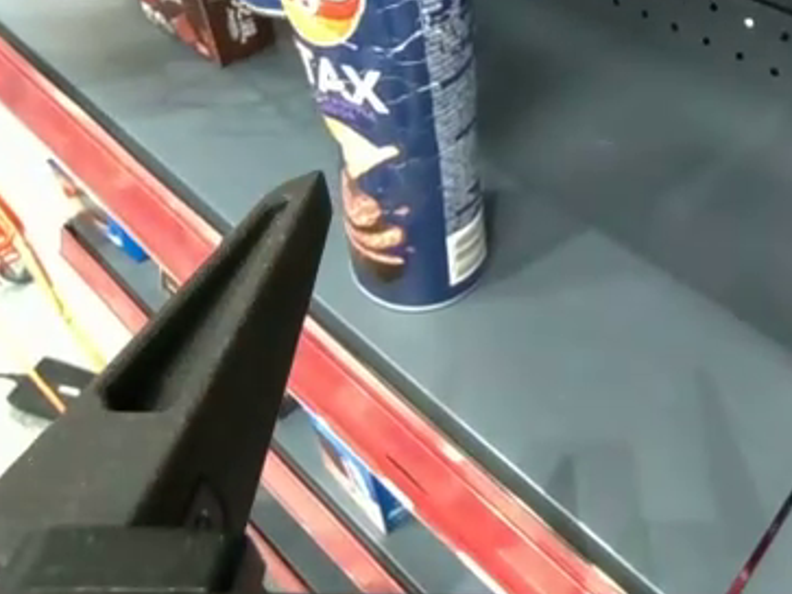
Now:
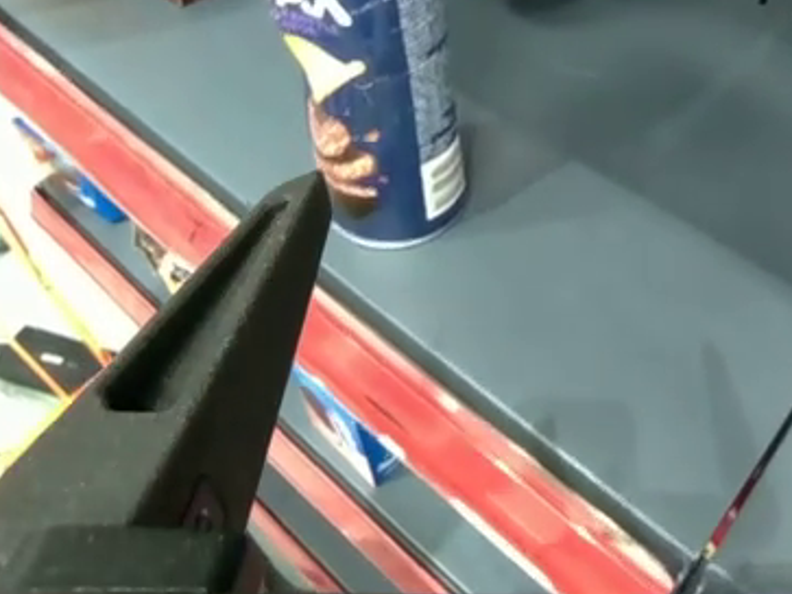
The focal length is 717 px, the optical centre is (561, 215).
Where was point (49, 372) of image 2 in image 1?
[65, 403]
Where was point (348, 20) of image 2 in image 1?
[384, 109]
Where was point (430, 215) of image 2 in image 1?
[453, 281]
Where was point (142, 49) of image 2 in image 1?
[183, 109]
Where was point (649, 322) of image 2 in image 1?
[660, 390]
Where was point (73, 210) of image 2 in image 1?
[100, 248]
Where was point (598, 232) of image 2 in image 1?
[613, 299]
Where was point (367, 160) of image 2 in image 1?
[396, 231]
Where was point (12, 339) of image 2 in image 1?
[31, 370]
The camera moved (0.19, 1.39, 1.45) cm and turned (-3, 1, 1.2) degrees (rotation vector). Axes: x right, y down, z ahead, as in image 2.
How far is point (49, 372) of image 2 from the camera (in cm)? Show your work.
Same point in image 1: (65, 403)
Lens distortion: small
Without the rotation = (65, 403) rotated by (3, -1, -1.2) degrees = (56, 376)
Parallax in x = 56 − 49 = 7 px, too small to triangulate
Depth ≈ 119.4 cm
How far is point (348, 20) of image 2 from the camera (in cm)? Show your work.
Same point in image 1: (384, 109)
Lens distortion: small
Without the rotation = (384, 109) rotated by (3, -1, -1.2) degrees = (366, 74)
Parallax in y = 74 − 20 = 54 px
Pixels from centre = 74 − 215 = -141 px
Depth = (focal length × move down − pixels from centre × move ahead) / parallax = (717 × 1.39 − (-141) × 1.45) / 54 = (996.63 − (-204.45)) / 54 = 1201.08 / 54 = 22.2 cm
